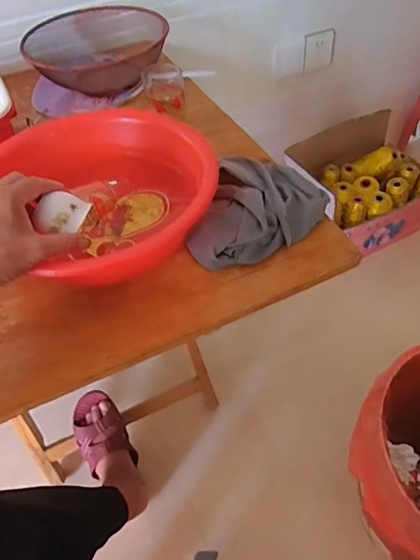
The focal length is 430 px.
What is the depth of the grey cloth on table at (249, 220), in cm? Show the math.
Opposite edges: (187, 248), (328, 197)
Actual span ~ 17.8 cm
Span in pixels = sqrt((328 - 187)**2 + (248 - 197)**2) = 150 px
Depth = focal length * actual span / span in pixels = 430 * 17.8 / 150 = 51.0 cm
